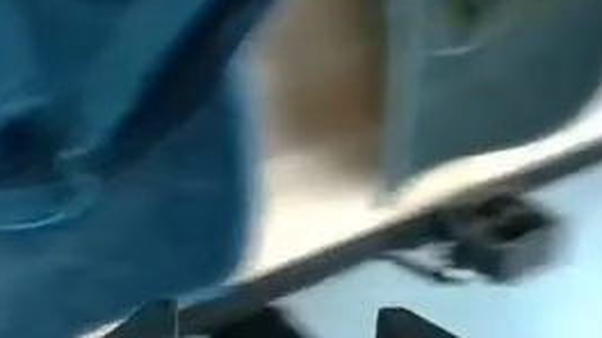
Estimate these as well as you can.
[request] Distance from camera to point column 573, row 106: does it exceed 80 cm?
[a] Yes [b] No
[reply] b
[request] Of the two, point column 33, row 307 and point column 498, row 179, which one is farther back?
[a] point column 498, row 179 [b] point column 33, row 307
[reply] a
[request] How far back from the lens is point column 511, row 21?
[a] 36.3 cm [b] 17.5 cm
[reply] a
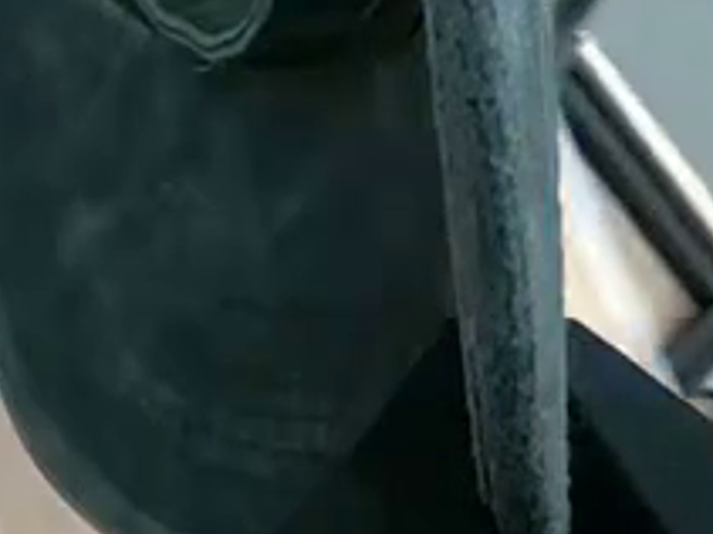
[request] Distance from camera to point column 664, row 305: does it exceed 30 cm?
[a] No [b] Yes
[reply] b
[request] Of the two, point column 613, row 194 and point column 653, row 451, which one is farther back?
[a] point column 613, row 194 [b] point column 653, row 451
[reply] a
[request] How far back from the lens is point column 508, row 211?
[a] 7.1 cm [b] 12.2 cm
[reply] a
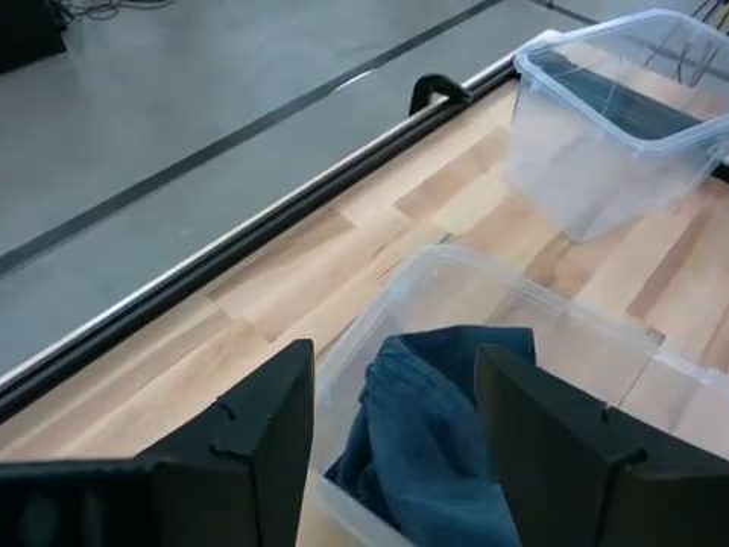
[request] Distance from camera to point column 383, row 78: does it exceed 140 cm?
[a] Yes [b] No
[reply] a
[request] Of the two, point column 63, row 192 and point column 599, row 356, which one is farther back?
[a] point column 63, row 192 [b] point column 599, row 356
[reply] a
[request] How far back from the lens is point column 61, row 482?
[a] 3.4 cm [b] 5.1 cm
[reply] a
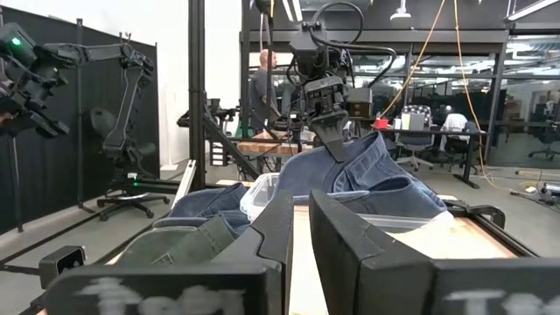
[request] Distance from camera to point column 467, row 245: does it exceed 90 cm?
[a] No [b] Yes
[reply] a
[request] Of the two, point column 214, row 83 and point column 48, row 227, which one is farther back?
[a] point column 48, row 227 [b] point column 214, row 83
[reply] b
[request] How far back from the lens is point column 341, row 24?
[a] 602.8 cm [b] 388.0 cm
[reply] b
